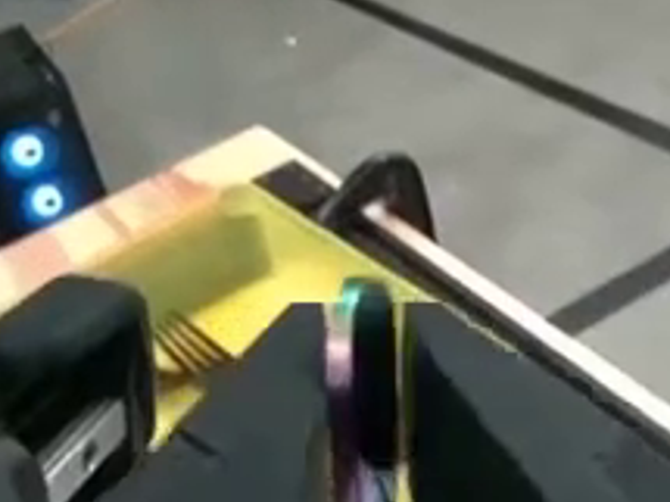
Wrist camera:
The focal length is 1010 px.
Operator: Which sits further from the lens, the spot at pixel (260, 288) or the spot at pixel (17, 201)?
1) the spot at pixel (17, 201)
2) the spot at pixel (260, 288)
Robot: 1
Operator: I'd like the distance from the camera to the spot at pixel (356, 182).
1) 0.63 meters
2) 0.91 meters
Robot: 1
Operator: how far away is the spot at pixel (655, 166) from the camera in this shot
1) 3.91 meters
2) 1.14 meters
3) 2.11 meters
Robot: 3
Operator: Is it more than 4 meters from the camera to the spot at pixel (543, 63)?
1) No
2) Yes
Robot: 1
